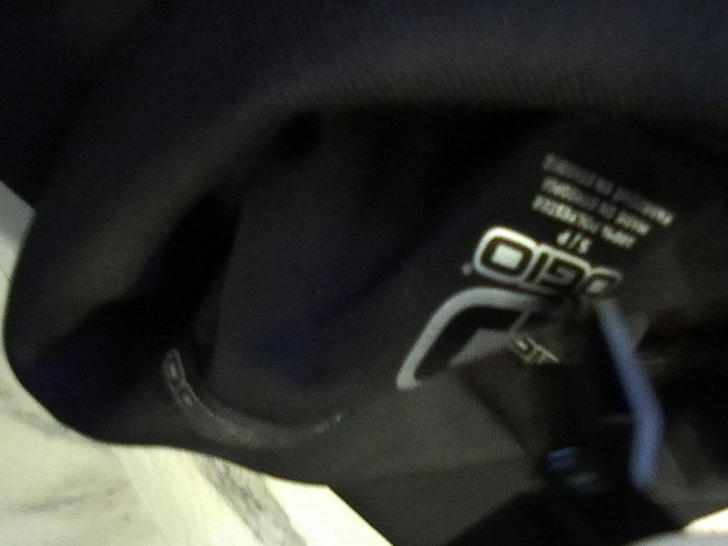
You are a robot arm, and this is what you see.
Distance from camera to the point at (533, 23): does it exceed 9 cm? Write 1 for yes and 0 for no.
1

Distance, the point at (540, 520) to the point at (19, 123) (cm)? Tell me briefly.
Close to 12.9 cm.

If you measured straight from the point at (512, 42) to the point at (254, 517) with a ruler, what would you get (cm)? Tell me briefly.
Close to 18.4 cm.

